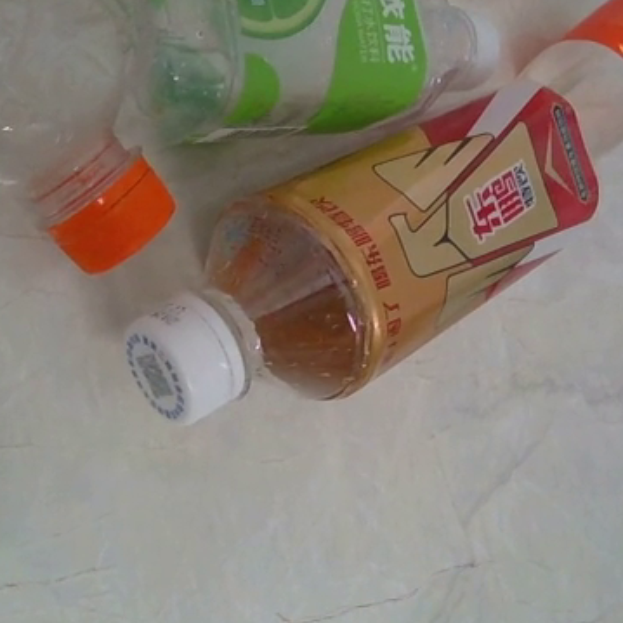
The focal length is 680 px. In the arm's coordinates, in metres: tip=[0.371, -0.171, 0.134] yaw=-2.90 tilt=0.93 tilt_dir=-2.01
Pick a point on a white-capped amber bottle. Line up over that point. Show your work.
White-capped amber bottle: at (398, 245)
Going straight down, the gripper lands at: (8, 438)
Error right in the image ≈ 0.076 m
Error up in the image ≈ 0.050 m
Image right, in the arm's axes = (cos(yaw), sin(yaw)) = (cos(-2.90), sin(-2.90)) = (-0.971, -0.239)
Image up, in the arm's axes = (-sin(yaw), cos(yaw)) = (0.239, -0.971)
Move = error right * image right + error up * image up = 0.076 * (-0.971, -0.239) + 0.050 * (0.239, -0.971) = (-0.062, -0.067) m
New position = tip + move = (0.371, -0.171) + (-0.062, -0.067) = (0.309, -0.238) m
Distance to move = sqrt((-0.062)^2 + (-0.067)^2) = 0.091 m
Lined up to begin with (within 0.02 m)? 0.091 >= 0.02, so no
